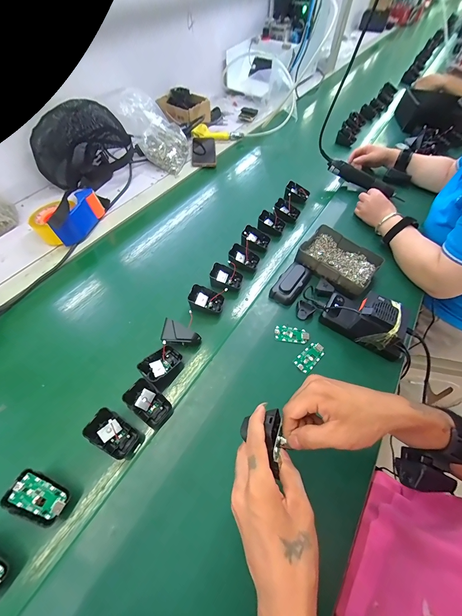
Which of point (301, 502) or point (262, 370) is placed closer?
point (301, 502)

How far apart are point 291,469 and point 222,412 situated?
17.1 centimetres

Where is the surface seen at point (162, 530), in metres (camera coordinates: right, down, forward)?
(-0.091, 0.297, 0.342)

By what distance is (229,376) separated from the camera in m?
0.440

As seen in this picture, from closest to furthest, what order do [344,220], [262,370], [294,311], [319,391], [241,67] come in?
[319,391] → [262,370] → [294,311] → [344,220] → [241,67]

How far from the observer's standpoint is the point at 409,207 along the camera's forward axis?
75.0 centimetres

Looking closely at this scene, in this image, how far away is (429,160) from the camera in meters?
0.769

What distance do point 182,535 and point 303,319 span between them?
388 mm

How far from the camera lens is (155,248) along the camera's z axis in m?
0.607

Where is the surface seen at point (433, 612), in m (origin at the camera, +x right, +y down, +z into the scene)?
(0.174, 0.263, 0.221)

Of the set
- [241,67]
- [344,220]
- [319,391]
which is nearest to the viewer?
[319,391]

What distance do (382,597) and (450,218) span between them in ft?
2.168

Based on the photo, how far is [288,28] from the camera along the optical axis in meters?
1.087

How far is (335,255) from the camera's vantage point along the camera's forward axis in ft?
1.964

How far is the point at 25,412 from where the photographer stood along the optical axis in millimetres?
525

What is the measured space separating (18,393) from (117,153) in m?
0.710

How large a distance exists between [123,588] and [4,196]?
0.878 meters

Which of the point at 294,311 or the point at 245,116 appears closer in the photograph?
the point at 294,311

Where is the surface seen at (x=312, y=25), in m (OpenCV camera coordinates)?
(0.320, -1.114, 1.013)

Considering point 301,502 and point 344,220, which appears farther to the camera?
point 344,220

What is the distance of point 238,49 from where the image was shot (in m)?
1.111

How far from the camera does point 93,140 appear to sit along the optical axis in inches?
29.29

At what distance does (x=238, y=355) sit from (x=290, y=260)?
27.7cm
